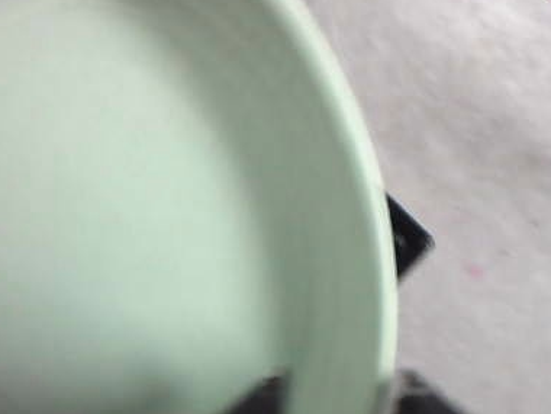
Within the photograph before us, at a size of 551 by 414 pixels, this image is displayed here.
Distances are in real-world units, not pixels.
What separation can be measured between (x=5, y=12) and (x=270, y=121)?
8.7cm

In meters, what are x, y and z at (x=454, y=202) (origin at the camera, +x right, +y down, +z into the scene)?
(0.123, -0.003, 0.446)

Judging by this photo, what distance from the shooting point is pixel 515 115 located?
563 mm

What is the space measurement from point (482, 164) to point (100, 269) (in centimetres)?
36.1

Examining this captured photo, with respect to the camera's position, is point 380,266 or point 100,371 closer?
point 380,266

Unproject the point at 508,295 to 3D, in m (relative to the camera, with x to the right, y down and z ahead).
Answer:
(0.147, 0.056, 0.403)

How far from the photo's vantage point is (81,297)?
0.20 m

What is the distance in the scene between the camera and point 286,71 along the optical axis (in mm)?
182

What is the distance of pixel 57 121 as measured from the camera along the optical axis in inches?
8.23

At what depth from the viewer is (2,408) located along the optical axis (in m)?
0.21

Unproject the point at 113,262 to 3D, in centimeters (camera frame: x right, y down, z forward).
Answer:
(-4.8, 1.7, 20.2)

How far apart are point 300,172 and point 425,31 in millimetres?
483

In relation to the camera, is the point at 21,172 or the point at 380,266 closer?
the point at 380,266

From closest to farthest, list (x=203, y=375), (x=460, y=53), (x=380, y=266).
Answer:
(x=380, y=266) < (x=203, y=375) < (x=460, y=53)

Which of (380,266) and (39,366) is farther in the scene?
(39,366)

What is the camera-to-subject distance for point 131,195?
20.5cm

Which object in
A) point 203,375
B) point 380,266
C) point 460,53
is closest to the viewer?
point 380,266

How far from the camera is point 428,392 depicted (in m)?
0.11

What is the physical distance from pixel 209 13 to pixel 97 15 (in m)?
0.04

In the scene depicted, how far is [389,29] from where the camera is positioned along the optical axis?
1.877 ft

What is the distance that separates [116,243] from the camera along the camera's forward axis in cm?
20.3

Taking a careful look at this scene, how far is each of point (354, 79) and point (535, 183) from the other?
0.16 meters

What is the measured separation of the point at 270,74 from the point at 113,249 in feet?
0.23
